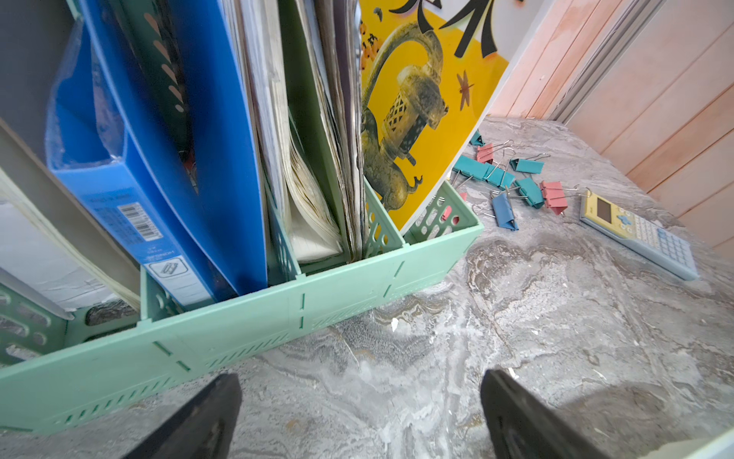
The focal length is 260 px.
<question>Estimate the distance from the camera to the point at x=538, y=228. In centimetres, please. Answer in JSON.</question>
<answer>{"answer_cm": 37.3}</answer>
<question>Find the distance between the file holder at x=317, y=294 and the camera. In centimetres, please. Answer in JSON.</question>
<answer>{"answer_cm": 17.4}</answer>
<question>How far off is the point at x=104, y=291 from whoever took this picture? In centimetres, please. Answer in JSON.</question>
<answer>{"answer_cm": 19.2}</answer>
